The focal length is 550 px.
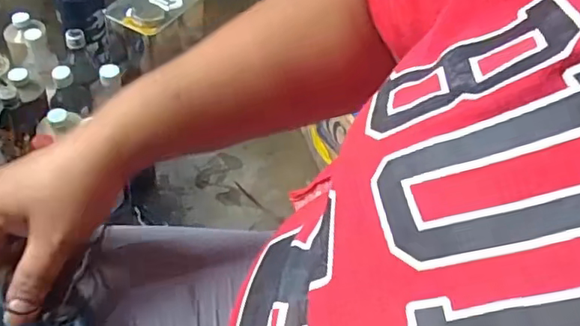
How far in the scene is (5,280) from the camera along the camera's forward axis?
31.5 centimetres

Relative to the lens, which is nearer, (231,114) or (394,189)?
(394,189)

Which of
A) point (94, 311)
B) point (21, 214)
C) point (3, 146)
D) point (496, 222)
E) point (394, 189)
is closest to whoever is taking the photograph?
point (496, 222)

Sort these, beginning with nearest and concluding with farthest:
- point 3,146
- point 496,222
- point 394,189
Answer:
1. point 496,222
2. point 394,189
3. point 3,146

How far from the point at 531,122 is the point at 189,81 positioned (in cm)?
20.2

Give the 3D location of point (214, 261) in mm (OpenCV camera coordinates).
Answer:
(-52, 67, 373)

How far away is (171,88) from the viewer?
318 millimetres

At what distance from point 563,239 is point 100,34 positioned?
3.021ft

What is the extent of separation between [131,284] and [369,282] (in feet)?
0.69

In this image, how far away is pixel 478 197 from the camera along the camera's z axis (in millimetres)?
175

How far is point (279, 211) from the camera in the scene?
0.94 m

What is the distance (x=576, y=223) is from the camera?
157 mm

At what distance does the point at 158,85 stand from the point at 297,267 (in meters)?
0.14

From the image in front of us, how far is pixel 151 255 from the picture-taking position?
1.218ft

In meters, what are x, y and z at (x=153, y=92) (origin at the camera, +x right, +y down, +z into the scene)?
(-0.081, -0.042, 0.316)

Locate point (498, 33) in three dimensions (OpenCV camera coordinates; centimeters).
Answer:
(7.3, -4.7, 20.5)

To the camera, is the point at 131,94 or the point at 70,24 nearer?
the point at 131,94

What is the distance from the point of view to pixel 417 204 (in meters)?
0.19

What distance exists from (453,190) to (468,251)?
0.02 m

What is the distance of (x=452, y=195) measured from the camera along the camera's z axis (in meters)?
0.18

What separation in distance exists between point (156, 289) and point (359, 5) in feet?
0.72

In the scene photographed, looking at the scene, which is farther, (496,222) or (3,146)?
(3,146)

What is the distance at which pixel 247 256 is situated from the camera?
1.232ft
